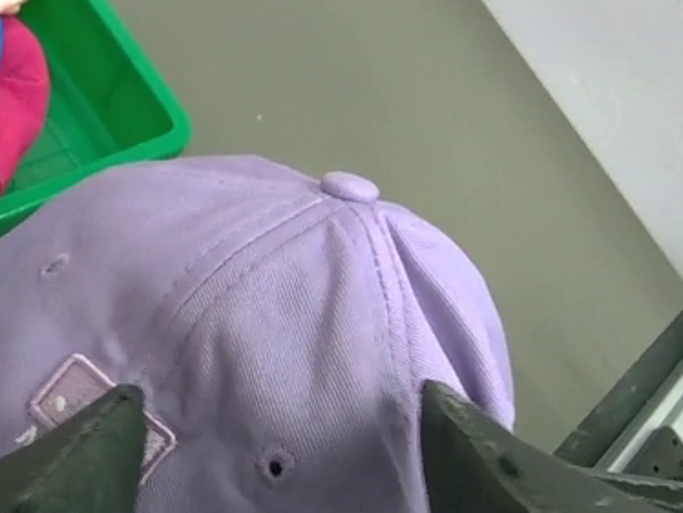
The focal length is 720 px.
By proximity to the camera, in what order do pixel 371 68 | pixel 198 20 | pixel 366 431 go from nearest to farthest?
pixel 366 431
pixel 198 20
pixel 371 68

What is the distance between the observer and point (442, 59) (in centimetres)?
68.7

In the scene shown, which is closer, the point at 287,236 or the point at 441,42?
the point at 287,236

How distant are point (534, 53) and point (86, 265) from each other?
0.702 metres

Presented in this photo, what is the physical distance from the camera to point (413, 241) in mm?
169

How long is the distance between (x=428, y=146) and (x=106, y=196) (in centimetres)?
47.1

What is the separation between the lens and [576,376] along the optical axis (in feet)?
1.949

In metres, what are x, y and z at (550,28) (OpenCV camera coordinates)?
(0.214, -0.234, 0.775)

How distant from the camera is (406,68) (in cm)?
65.2

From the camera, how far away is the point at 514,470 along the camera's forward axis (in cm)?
9.7

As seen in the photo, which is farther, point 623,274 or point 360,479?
point 623,274

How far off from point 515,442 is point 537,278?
1.753 feet

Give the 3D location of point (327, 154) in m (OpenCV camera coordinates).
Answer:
(-0.011, -0.077, 0.550)

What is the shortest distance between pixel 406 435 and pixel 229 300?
45 mm

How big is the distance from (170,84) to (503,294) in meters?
0.305

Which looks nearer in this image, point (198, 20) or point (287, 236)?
point (287, 236)

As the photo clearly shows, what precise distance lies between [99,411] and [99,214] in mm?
63

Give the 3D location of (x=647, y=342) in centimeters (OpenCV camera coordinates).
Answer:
(27.6, 7.9, 66.8)

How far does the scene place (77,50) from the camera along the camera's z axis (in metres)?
0.434

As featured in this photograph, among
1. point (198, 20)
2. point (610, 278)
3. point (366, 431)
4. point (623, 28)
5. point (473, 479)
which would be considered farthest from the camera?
point (623, 28)

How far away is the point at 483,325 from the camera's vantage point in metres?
0.171

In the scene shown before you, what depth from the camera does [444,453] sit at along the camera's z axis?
0.126m

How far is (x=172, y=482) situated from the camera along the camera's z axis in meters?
0.140
